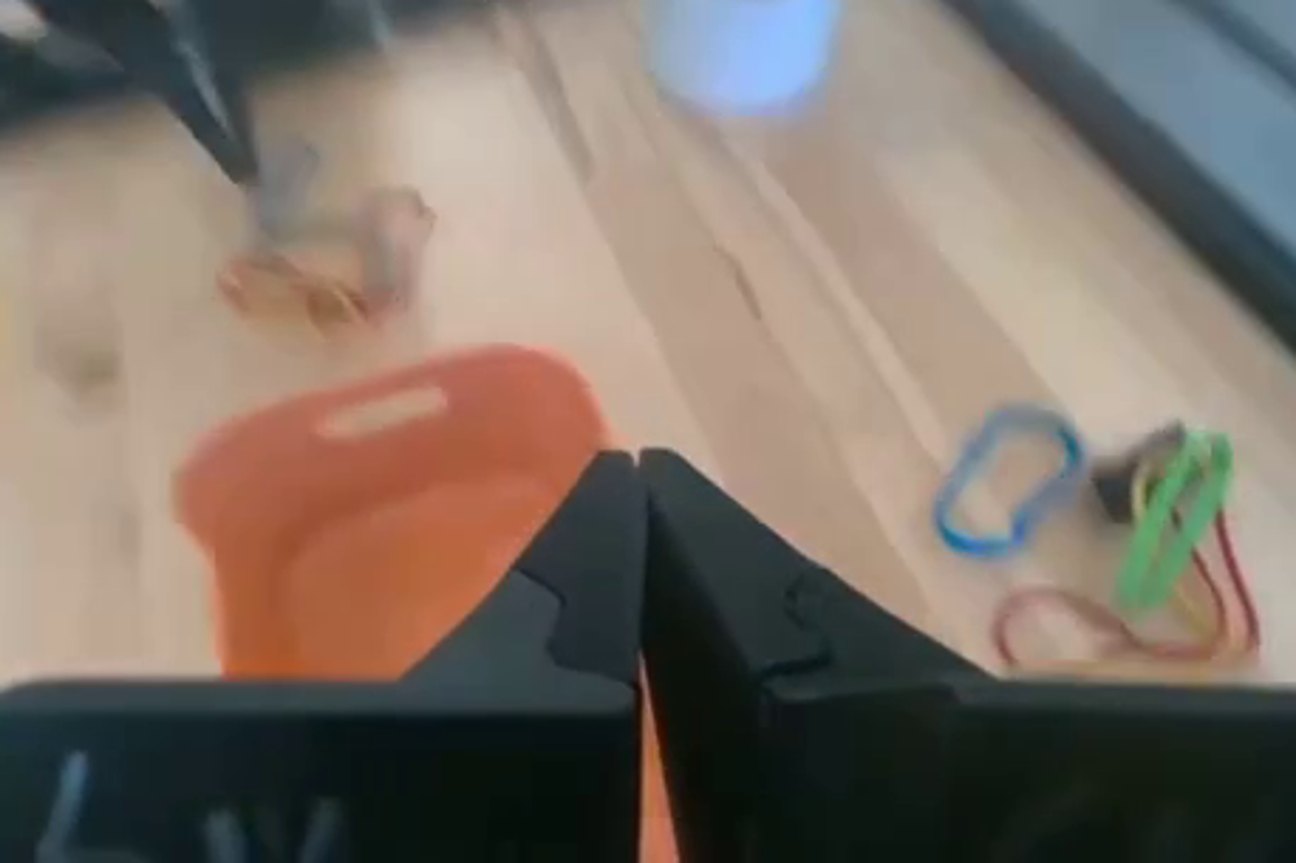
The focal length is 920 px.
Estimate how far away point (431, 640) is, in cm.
33.6
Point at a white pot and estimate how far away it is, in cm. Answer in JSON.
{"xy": [737, 26], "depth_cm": 44.0}
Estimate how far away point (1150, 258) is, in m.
0.407
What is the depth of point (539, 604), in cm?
6.8
